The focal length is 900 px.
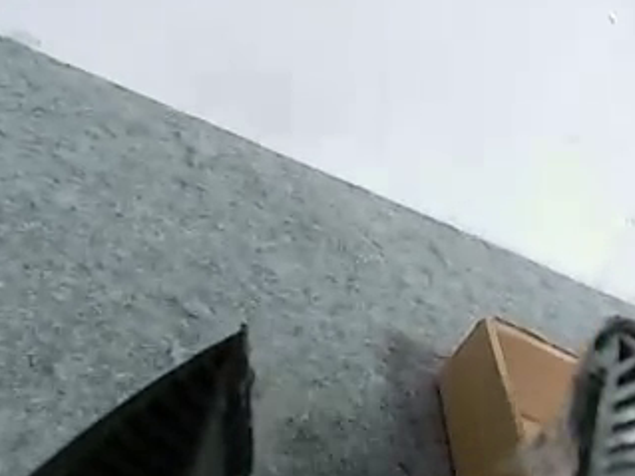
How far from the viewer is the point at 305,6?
452 mm

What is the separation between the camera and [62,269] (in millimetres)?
328

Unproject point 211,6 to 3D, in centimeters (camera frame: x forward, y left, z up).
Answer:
(44.3, 5.2, 11.5)

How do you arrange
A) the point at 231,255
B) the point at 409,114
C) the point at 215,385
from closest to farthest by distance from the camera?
the point at 215,385
the point at 231,255
the point at 409,114

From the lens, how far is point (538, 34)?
488 mm

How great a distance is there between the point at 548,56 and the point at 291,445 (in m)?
0.282

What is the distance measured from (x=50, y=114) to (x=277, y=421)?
0.178m

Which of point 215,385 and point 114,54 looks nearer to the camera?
point 215,385

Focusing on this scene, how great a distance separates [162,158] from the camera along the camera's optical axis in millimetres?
428

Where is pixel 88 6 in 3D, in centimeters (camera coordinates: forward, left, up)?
(43.2, 11.1, 11.2)

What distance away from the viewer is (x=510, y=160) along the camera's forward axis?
0.538 m

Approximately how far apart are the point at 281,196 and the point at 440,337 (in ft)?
0.356

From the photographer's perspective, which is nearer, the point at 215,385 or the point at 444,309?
the point at 215,385

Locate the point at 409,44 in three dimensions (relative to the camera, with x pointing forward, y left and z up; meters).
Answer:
(0.477, -0.049, 0.103)

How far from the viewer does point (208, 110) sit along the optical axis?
1.571ft

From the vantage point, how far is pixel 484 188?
1.795 ft

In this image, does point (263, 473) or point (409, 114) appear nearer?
point (263, 473)

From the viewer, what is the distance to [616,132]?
0.540 meters

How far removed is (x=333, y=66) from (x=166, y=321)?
0.197m

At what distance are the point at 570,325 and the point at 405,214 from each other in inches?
4.72

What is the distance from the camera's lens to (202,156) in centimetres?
45.1

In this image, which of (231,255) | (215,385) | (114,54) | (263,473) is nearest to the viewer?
(215,385)
